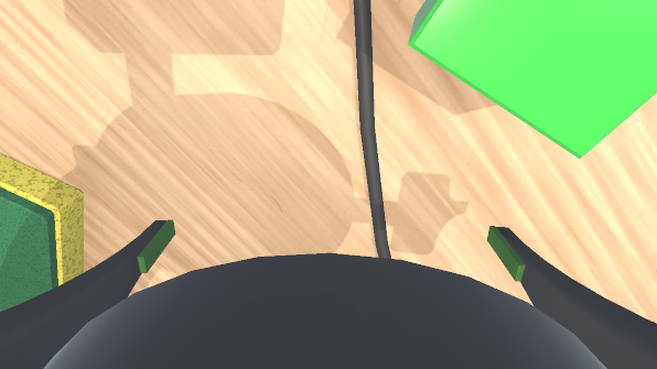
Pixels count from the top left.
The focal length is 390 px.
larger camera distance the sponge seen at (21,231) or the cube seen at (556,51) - the sponge
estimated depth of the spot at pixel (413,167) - 145 millimetres
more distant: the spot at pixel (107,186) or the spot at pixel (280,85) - the spot at pixel (107,186)
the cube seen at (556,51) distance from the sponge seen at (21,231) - 219 millimetres
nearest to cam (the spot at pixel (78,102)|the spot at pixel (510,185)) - the spot at pixel (510,185)
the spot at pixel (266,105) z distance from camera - 145 millimetres
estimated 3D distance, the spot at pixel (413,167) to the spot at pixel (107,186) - 145 millimetres
